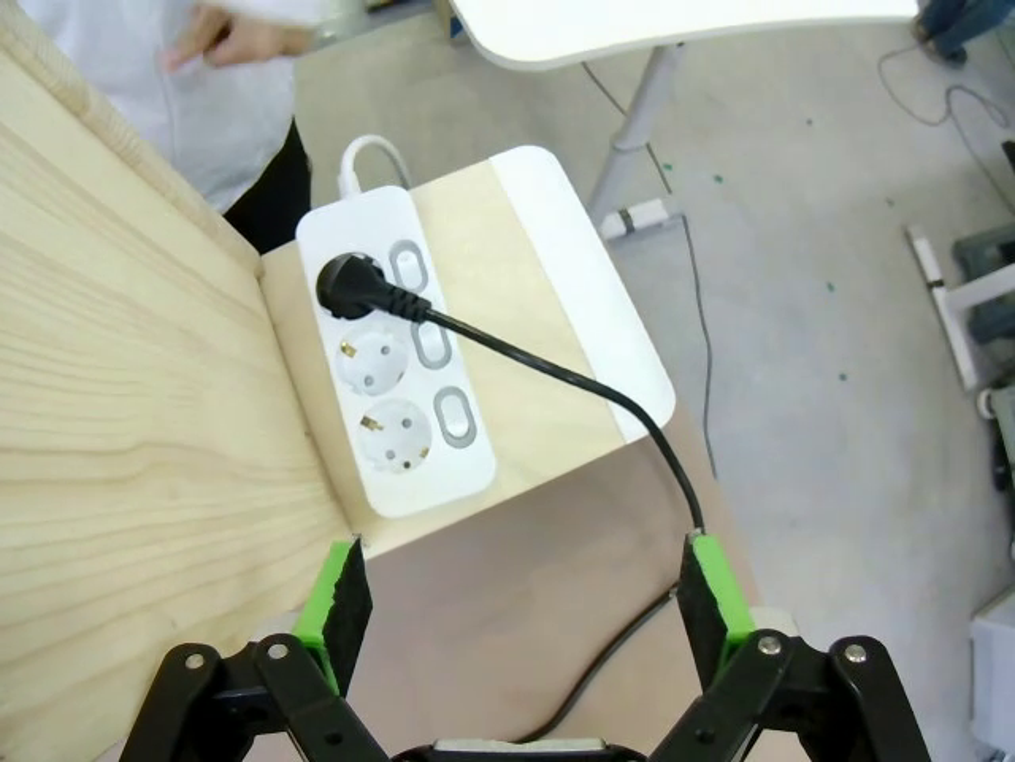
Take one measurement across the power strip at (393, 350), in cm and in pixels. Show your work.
Physical span ≈ 6.7 cm
Opposite edges: (329, 371), (451, 333)
Apparent span = √((451 − 329)² + (371 − 333)²) = 128 px
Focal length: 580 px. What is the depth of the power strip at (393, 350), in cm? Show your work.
Depth = focal length × physical span ÷ apparent span = 580 × 6.7 ÷ 128 = 30.4 cm
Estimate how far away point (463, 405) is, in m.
0.289
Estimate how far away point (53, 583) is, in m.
0.082
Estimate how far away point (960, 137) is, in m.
1.516
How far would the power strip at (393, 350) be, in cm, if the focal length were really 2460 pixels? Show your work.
Depth = focal length × physical span ÷ apparent span = 2460 × 6.7 ÷ 128 = 128.8 cm
